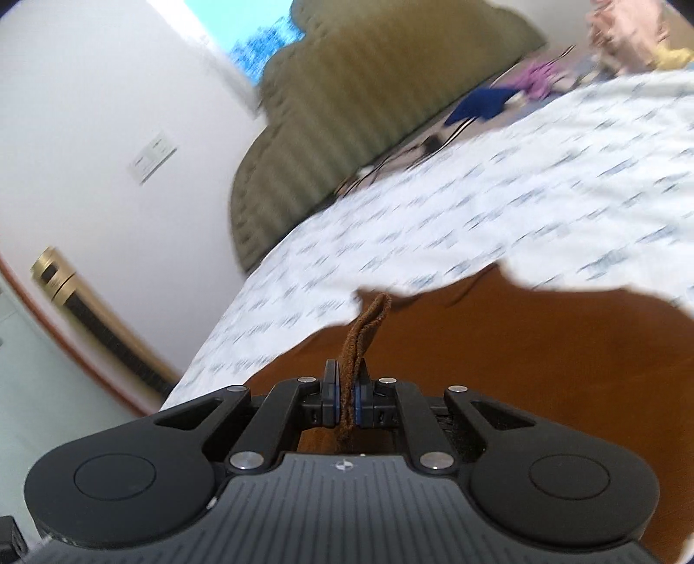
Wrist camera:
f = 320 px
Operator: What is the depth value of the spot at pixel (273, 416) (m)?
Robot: Relative to the camera, the spot at pixel (273, 416) sits at a depth of 0.075 meters.
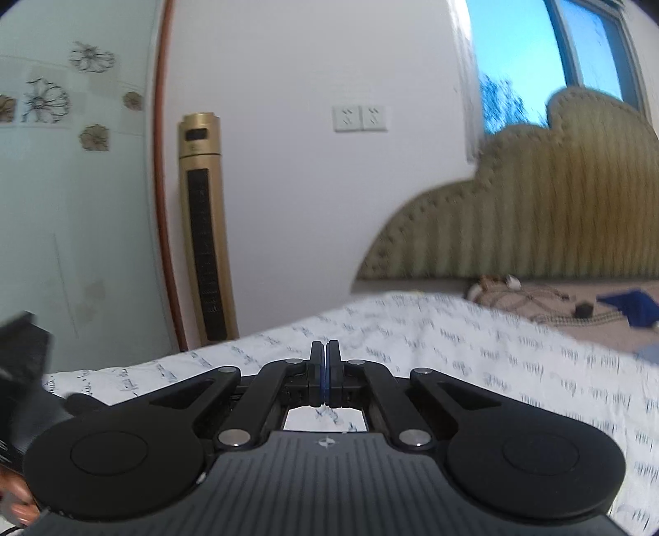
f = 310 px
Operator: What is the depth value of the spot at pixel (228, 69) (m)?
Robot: Relative to the camera, the spot at pixel (228, 69) sits at a depth of 0.896 meters.
